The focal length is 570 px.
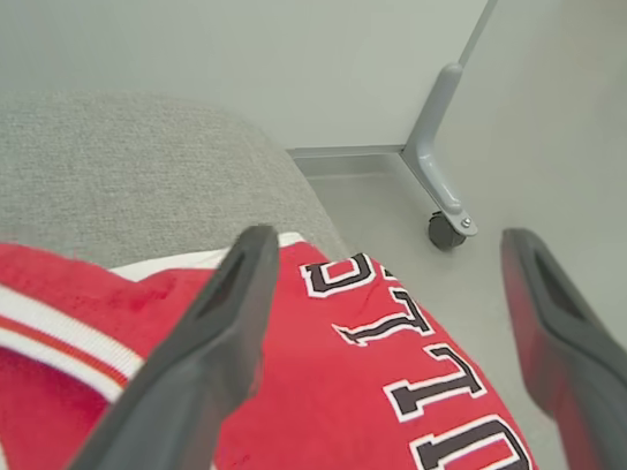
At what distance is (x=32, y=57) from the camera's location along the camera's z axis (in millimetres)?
590

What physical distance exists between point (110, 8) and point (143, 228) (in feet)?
1.271

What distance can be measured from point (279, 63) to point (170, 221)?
462 mm

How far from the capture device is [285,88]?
745 millimetres

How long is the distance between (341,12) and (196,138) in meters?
0.405

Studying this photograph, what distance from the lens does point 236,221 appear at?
0.321 m

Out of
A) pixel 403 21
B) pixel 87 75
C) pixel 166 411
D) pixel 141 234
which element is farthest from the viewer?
pixel 403 21

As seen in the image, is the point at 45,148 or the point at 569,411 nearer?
the point at 569,411

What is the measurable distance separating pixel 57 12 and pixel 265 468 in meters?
0.543

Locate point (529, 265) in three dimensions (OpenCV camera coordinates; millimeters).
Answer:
(36, 5, 92)

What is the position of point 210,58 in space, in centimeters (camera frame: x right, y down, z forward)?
(-12.1, -20.9, 66.9)

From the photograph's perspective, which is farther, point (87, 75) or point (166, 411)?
point (87, 75)

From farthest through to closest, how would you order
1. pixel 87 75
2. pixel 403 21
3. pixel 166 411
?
pixel 403 21 > pixel 87 75 > pixel 166 411

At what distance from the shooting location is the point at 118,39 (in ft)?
2.004

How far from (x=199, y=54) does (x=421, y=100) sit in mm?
367

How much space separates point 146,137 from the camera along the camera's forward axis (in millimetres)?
358

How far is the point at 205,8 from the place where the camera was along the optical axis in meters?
0.624

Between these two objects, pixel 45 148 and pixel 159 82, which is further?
pixel 159 82

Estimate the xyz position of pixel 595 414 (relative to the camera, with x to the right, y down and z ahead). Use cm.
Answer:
(3.4, 2.2, 6.8)

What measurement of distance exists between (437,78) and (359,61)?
0.155 meters

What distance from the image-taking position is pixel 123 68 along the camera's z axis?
2.086 feet

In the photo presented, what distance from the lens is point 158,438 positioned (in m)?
0.072

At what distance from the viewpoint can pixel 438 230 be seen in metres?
0.902
